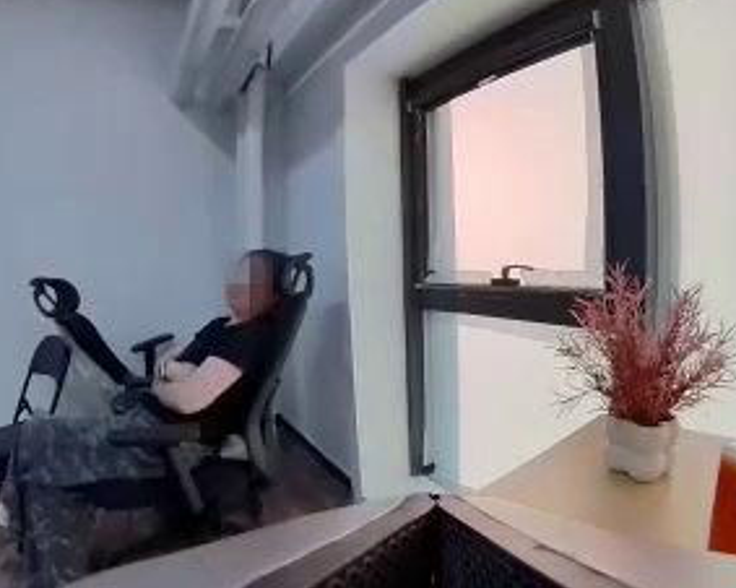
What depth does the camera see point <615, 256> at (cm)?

It's 83.9 centimetres away.

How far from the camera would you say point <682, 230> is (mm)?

770 millimetres.

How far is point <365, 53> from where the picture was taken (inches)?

Approximately 51.2 inches.

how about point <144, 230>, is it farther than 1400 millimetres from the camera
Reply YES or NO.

YES

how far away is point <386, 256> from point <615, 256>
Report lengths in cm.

Roughly 88.9 centimetres.

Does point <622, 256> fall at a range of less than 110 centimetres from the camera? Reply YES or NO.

YES

